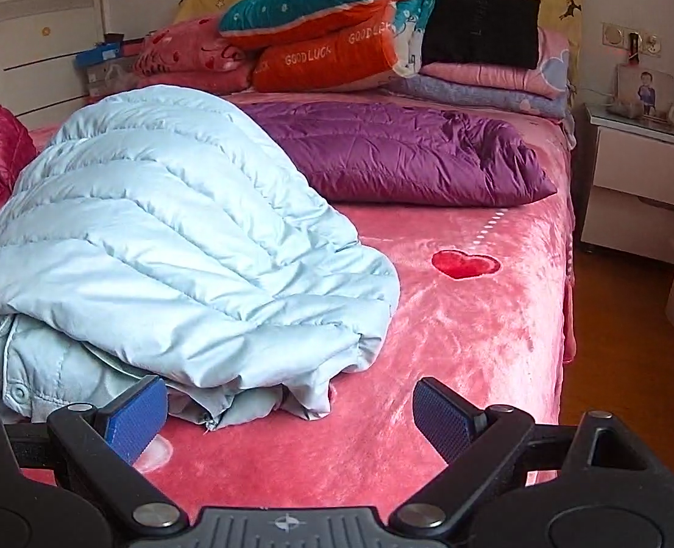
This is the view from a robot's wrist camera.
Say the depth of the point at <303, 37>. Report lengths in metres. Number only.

1.29

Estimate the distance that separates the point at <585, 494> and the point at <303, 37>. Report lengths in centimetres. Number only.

147

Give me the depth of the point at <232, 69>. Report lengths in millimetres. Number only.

1493

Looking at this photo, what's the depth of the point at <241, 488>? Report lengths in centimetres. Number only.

19

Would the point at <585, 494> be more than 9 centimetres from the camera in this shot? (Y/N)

N.

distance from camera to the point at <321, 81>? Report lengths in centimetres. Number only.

133

